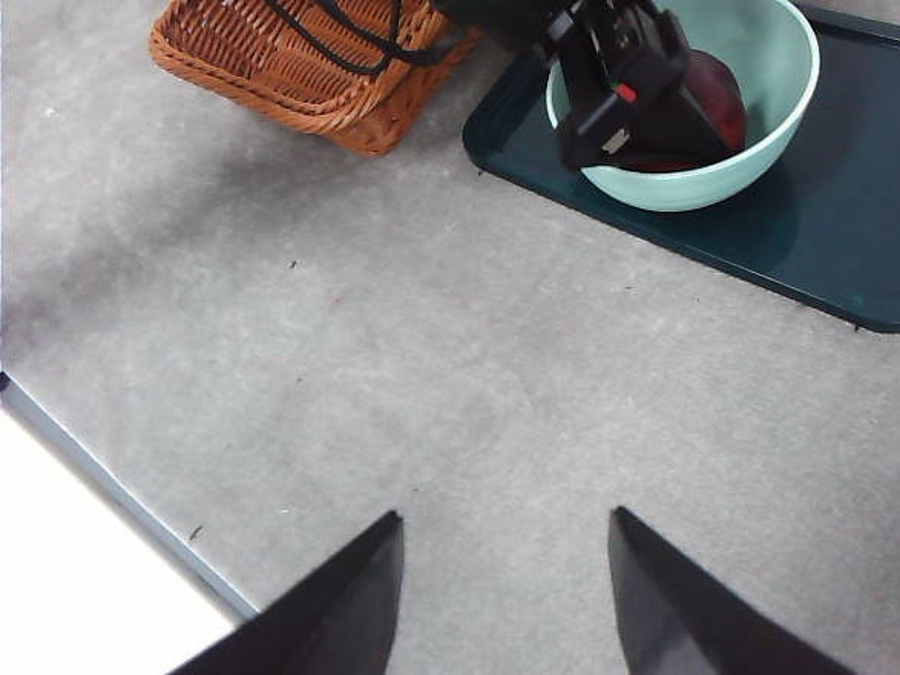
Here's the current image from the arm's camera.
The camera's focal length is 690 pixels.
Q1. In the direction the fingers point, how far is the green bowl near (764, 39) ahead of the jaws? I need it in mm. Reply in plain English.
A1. The fingertips would draw level with the green bowl near (764, 39) after a forward move of 258 mm.

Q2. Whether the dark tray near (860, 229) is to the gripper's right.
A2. Yes

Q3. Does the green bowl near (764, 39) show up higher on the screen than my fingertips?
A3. Yes.

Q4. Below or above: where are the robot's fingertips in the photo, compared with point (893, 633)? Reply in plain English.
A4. In the photo, the robot's fingertips are above point (893, 633).

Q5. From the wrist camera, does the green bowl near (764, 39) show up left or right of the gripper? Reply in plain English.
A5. To line up with the green bowl near (764, 39), the gripper must shift right.

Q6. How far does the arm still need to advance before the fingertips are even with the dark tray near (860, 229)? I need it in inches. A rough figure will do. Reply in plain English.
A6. The fingertips would draw level with the dark tray near (860, 229) after a forward move of 8 in.

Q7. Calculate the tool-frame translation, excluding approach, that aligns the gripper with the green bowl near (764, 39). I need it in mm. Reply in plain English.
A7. To line the gripper up with the green bowl near (764, 39) in its own frame, it should move 123 mm to the right and 97 mm up.

